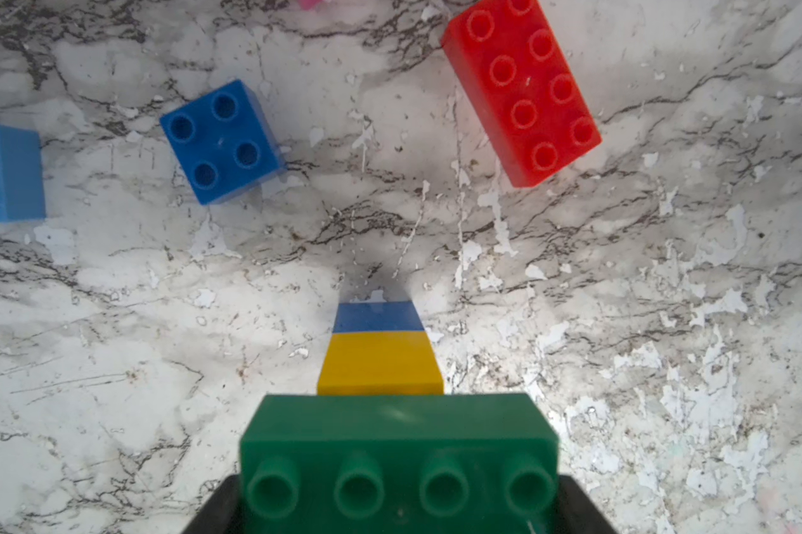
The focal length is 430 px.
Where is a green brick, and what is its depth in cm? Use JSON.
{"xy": [397, 489], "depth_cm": 7.9}
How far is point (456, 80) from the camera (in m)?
0.172
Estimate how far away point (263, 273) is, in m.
0.177
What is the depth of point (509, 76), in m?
0.150
